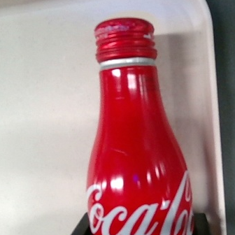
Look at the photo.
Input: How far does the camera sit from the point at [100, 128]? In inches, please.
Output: roughly 4.7 inches
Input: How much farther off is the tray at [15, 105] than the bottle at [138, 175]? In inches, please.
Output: roughly 3.1 inches
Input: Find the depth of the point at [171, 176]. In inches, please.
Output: roughly 4.2 inches
